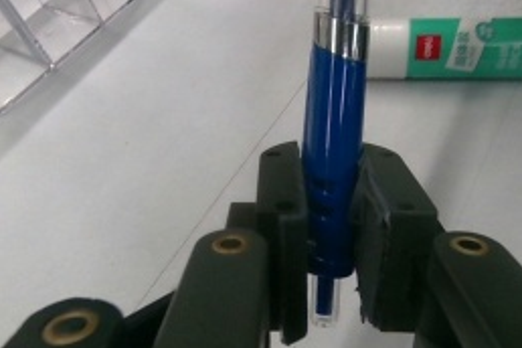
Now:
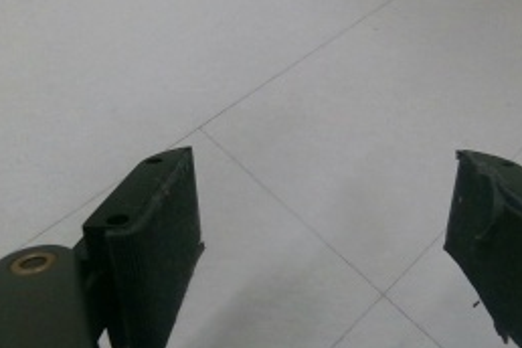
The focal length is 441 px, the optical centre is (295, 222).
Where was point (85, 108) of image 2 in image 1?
out of view
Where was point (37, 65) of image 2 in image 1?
out of view
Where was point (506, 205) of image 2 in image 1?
on the gripper
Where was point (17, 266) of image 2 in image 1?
on the gripper
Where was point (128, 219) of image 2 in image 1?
on the gripper
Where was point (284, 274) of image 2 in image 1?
out of view
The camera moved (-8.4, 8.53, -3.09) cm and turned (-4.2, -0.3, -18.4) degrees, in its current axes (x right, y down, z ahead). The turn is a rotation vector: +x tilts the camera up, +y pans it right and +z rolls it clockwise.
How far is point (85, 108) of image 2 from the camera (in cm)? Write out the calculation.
In image 1: out of view, so can't triangulate
Depth ~ 17.1 cm
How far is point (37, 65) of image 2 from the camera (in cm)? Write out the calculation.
In image 1: out of view, so can't triangulate
Depth ~ 18.1 cm
